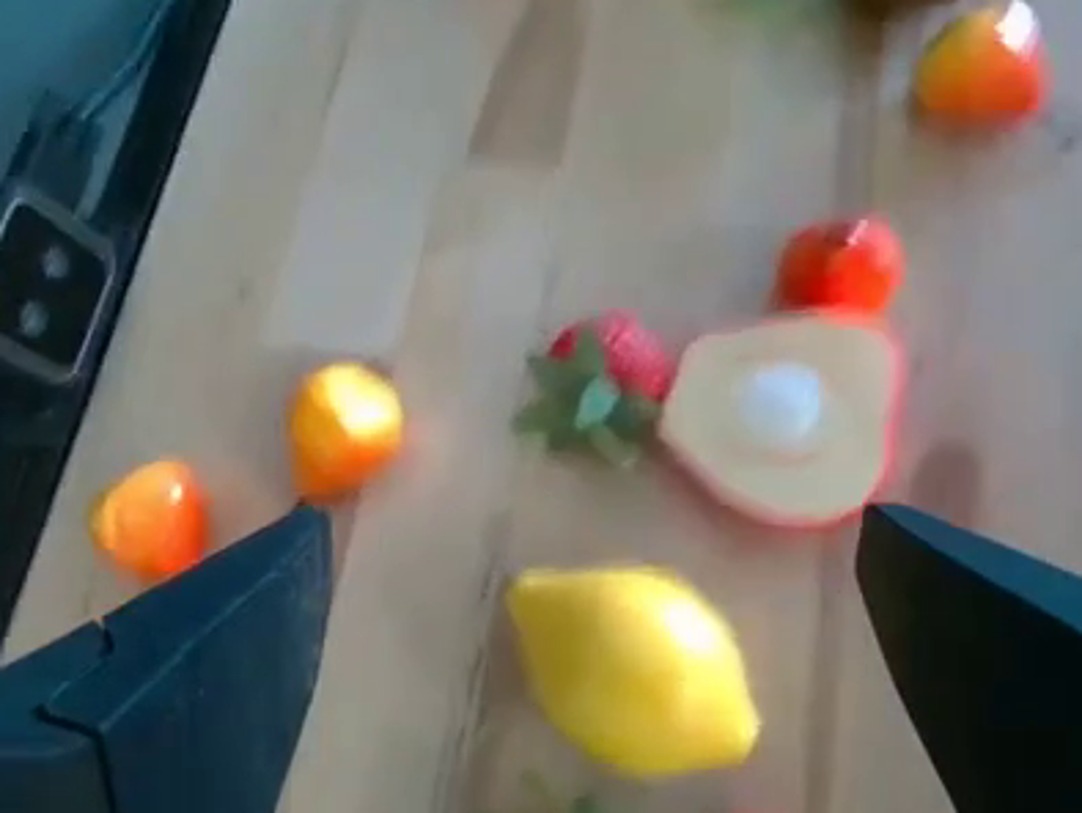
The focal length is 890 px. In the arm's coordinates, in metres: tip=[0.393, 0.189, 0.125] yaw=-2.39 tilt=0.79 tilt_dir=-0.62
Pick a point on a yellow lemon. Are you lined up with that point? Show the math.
Yellow lemon: at (635, 668)
Going straight down, the gripper lands at: (660, 637)
Gap right in the image ≈ -0.005 m
Gap up in the image ≈ -0.007 m
Image right, in the arm's axes = (cos(yaw), sin(yaw)) = (cos(-2.39), sin(-2.39)) = (-0.731, -0.683)
Image up, in the arm's axes = (-sin(yaw), cos(yaw)) = (0.683, -0.731)
Move = gap right × image right + gap up × image up = -0.005 × (-0.731, -0.683) + (-0.007) × (0.683, -0.731) = (-0.001, 0.009) m
Goal = tip + move = (0.393, 0.189) + (-0.001, 0.009) = (0.392, 0.198) m
Distance to move = √((-0.001)² + 0.009²) = 0.009 m
Lined up (within 0.02 m)? 0.009 < 0.02, so yes
